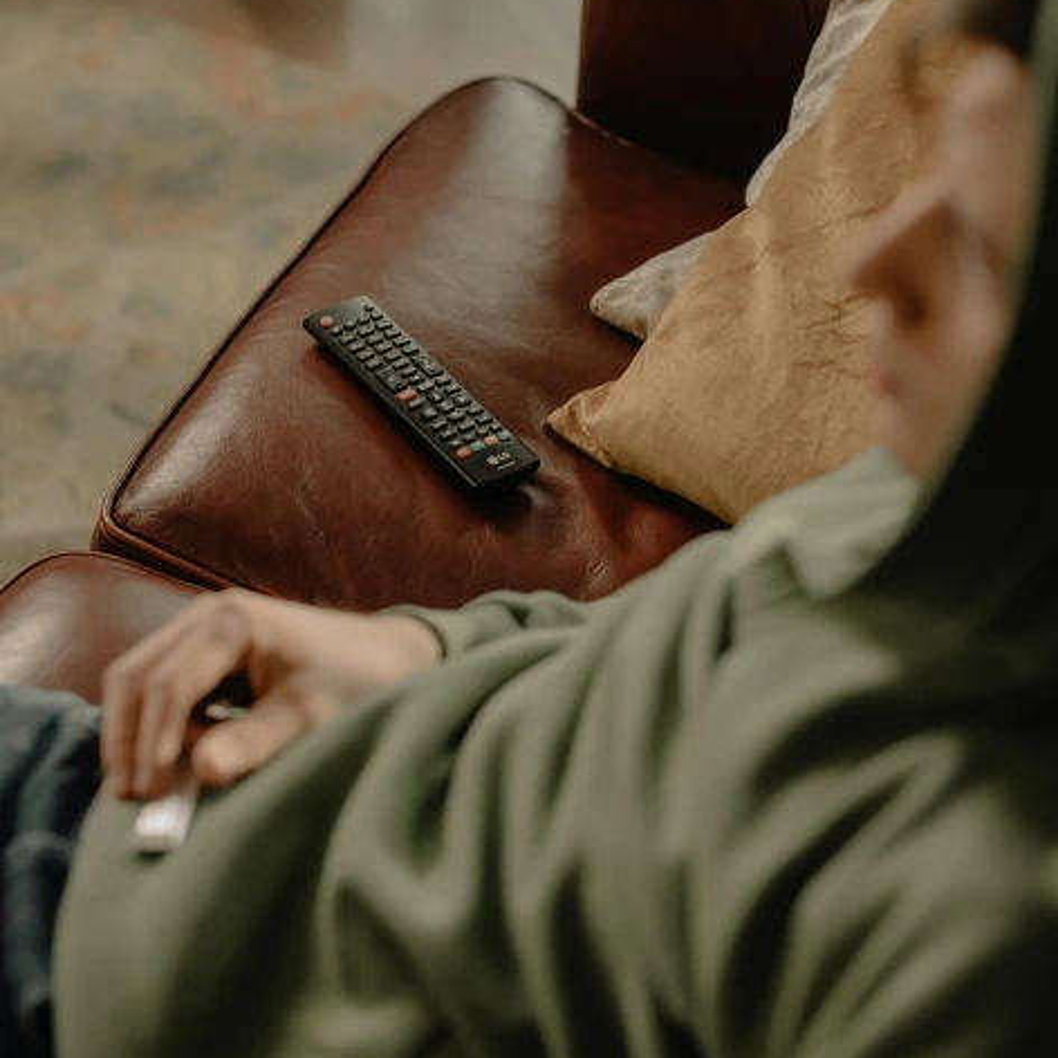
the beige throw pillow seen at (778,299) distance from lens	52.8 inches
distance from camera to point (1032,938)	34.7 inches
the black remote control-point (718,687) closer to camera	Point (718,687)
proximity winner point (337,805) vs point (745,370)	Point (337,805)
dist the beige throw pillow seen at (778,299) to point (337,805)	19.3 inches
